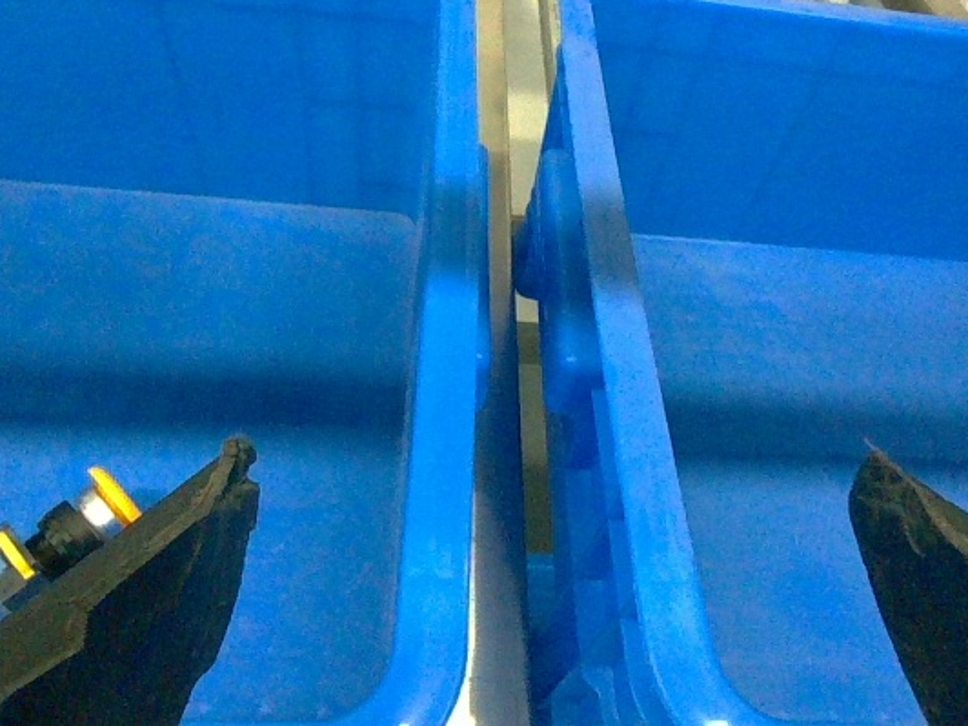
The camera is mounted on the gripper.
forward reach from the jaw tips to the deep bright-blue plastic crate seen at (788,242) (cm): 36
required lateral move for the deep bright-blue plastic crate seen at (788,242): right
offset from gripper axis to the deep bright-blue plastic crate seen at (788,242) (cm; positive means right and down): 18, 12
